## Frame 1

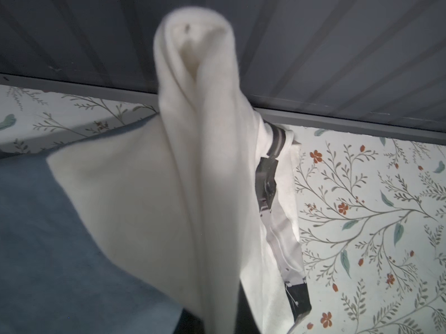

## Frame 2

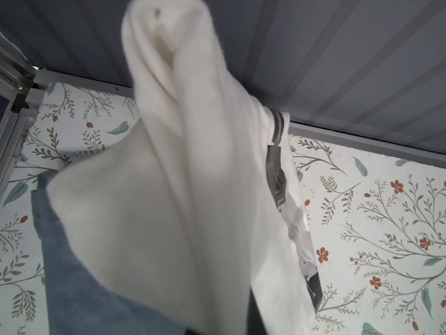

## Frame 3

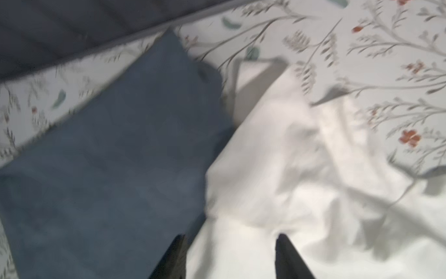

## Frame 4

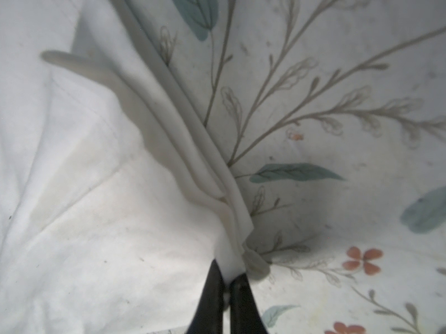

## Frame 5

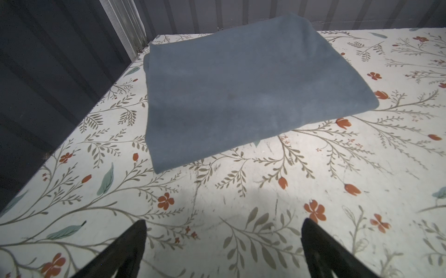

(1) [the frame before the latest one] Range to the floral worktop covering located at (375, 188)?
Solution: 6.6 cm
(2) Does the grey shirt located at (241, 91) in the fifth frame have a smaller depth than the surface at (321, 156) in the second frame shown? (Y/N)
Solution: Y
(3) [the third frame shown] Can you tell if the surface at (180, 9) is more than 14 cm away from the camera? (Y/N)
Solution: Y
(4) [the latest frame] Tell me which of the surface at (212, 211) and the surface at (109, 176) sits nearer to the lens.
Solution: the surface at (212, 211)
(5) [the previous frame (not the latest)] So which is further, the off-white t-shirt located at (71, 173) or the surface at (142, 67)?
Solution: the off-white t-shirt located at (71, 173)
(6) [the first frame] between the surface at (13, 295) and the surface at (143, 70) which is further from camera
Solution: the surface at (143, 70)
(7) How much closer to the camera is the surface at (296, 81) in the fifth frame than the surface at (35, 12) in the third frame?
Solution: 5.8 cm
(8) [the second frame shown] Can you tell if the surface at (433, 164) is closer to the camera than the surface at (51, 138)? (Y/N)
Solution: N
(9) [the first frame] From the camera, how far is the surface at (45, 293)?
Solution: 16.1 cm
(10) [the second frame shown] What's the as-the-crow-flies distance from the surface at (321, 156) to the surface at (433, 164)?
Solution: 17.8 cm
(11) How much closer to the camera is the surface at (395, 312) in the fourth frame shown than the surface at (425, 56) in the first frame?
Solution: 11.7 cm
